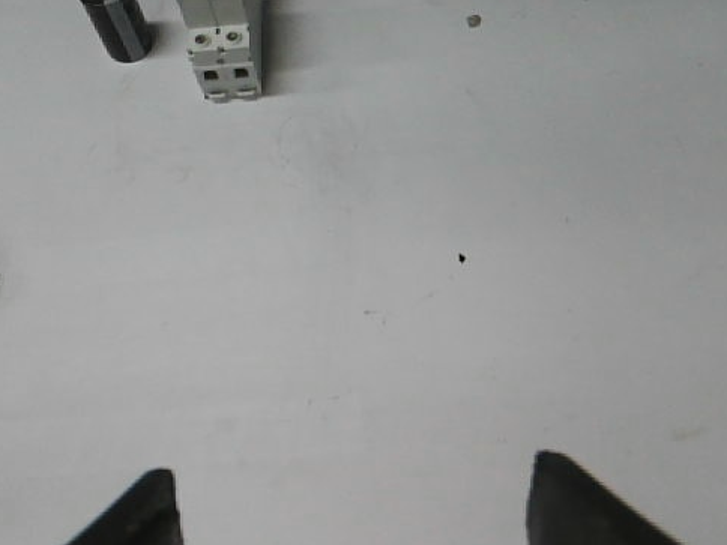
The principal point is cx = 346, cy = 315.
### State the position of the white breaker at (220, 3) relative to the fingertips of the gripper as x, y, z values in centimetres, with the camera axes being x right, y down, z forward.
[-7.1, -20.1, 28.6]

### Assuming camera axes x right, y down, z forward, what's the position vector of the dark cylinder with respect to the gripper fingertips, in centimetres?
[-13.8, -20.9, 31.5]

